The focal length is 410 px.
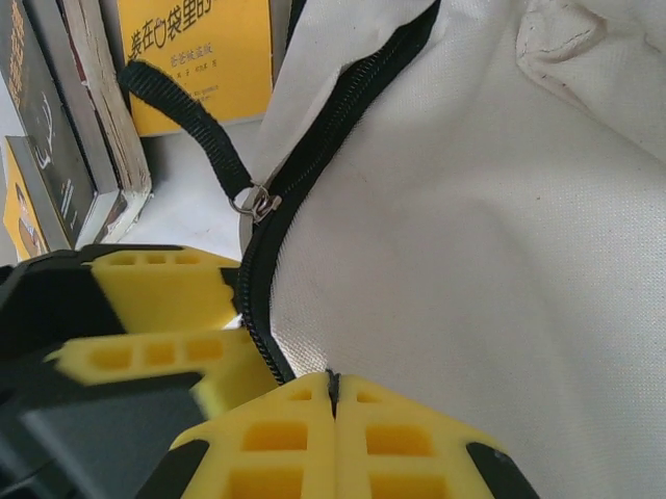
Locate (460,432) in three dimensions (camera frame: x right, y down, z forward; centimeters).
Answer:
(2.1, 3.0, 6.6)

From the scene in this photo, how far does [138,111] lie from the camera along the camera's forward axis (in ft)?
0.899

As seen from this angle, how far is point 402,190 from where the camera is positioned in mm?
166

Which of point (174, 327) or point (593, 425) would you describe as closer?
point (593, 425)

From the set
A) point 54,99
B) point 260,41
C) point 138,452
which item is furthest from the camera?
point 54,99

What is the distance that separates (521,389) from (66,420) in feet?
0.461

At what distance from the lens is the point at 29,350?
127 millimetres

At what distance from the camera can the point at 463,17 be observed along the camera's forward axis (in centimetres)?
14.1

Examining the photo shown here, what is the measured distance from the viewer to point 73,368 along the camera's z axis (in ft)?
0.326

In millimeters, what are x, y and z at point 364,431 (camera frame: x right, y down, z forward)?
(6, 31, 69)

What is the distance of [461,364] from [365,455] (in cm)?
11.0

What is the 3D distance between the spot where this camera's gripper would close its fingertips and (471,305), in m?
0.082

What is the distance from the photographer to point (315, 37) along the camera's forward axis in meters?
0.158

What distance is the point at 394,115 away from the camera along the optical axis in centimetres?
15.9

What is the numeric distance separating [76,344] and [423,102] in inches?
5.44

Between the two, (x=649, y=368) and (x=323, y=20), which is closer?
(x=649, y=368)

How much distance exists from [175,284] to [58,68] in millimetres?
235

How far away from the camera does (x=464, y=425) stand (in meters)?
0.069

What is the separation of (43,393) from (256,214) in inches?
3.13

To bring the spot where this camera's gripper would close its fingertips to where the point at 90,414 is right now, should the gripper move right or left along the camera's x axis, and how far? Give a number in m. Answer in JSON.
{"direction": "left", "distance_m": 0.056}

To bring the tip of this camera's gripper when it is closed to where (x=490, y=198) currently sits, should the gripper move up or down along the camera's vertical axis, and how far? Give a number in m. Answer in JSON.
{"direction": "up", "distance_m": 0.052}

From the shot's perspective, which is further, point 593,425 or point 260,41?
point 260,41

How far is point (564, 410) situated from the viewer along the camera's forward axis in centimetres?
13.9

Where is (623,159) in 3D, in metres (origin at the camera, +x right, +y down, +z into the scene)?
(0.090, -0.028, 0.124)

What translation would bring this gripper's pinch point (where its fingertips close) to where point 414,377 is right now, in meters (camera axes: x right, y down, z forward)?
(0.033, 0.019, 0.072)

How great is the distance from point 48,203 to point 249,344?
13.91 inches

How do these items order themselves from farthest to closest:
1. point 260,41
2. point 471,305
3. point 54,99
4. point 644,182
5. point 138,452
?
point 54,99
point 260,41
point 471,305
point 644,182
point 138,452
